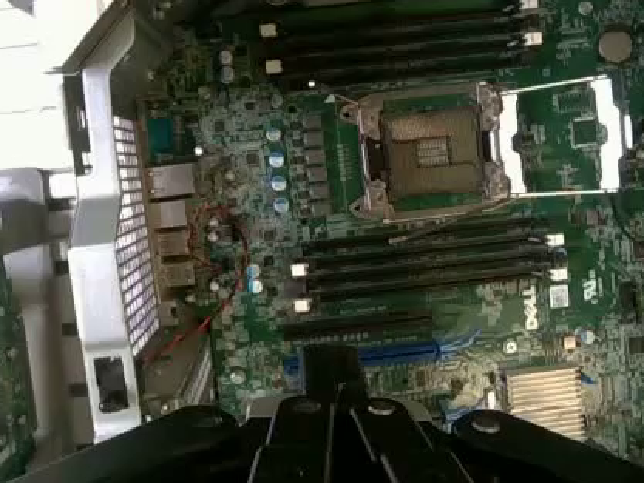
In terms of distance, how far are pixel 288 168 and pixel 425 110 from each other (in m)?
0.087

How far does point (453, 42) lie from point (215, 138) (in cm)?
14.9

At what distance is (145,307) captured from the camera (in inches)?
11.50

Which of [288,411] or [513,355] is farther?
[513,355]

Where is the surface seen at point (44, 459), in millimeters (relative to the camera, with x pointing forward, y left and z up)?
(359, 165, -130)

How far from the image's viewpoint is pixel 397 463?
0.306 ft

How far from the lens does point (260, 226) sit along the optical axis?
0.357 metres

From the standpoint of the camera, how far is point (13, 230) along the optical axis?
0.335 metres

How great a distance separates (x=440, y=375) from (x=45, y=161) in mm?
275

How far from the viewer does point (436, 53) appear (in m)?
0.350

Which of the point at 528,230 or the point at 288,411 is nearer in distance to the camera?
the point at 288,411

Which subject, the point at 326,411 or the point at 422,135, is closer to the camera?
the point at 326,411

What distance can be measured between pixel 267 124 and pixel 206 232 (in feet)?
0.238

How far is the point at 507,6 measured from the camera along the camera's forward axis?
1.134 ft

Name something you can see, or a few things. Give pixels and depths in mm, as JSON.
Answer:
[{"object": "CPU socket", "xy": [434, 145], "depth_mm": 356}]

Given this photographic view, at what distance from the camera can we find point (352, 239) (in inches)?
14.12

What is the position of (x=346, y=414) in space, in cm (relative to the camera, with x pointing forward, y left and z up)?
(12.1, -0.5, -3.4)

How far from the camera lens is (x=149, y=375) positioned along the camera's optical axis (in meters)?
0.275
